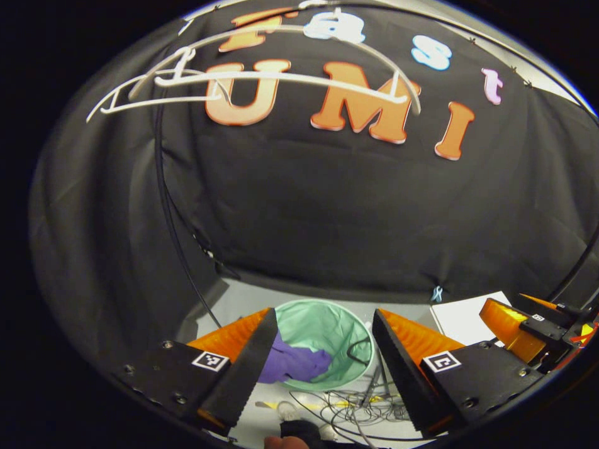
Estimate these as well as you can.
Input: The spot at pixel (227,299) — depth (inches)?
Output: 42.1 inches
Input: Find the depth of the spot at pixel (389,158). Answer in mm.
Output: 643 millimetres
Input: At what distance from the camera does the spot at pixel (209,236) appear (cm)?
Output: 99.0 centimetres
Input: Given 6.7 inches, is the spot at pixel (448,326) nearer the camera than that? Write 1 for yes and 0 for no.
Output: 0
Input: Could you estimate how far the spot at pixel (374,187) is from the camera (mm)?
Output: 720 millimetres
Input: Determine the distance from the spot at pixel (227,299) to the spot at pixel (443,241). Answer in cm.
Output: 125.8 centimetres
